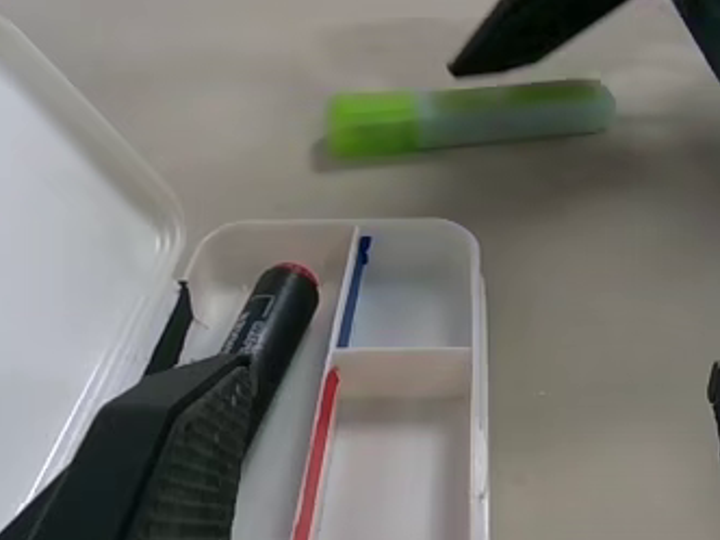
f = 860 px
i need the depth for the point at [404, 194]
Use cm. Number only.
31.1
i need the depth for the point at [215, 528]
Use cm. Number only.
8.4
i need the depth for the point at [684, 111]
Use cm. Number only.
35.0
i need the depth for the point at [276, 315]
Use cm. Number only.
24.3
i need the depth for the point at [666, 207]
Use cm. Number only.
29.3
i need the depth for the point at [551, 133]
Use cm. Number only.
33.8
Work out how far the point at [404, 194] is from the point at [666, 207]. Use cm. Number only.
9.3
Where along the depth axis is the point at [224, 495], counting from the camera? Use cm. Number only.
8.9
